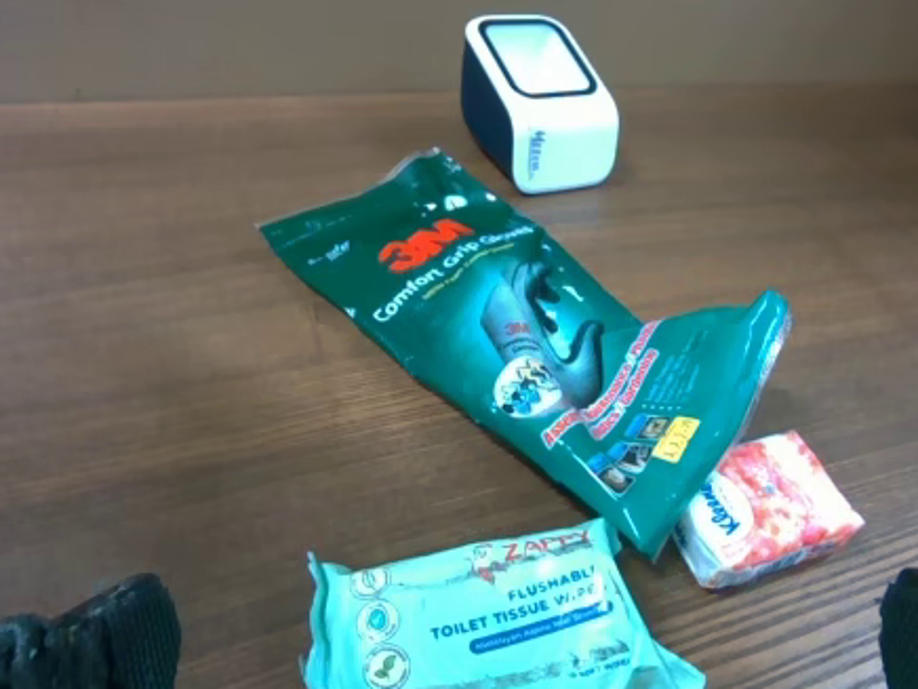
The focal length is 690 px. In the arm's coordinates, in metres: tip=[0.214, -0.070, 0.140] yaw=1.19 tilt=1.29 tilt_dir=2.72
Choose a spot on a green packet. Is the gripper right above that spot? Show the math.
Green packet: at (485, 647)
Going straight down, the gripper lands: below the image
Offset right in the image ≈ 0.003 m
Offset up in the image ≈ 0.054 m
Image right, in the arm's axes = (cos(yaw), sin(yaw)) = (cos(1.19), sin(1.19)) = (0.372, 0.928)
Image up, in the arm's axes = (-sin(yaw), cos(yaw)) = (-0.928, 0.372)
Move = offset right × image right + offset up × image up = 0.003 × (0.372, 0.928) + 0.054 × (-0.928, 0.372) = (-0.049, 0.023) m
New position = tip + move = (0.214, -0.070) + (-0.049, 0.023) = (0.165, -0.047) m
Length of the move = √((-0.049)² + 0.023²) = 0.054 m
Lined up (within 0.02 m)? 0.054 ≥ 0.02, so no
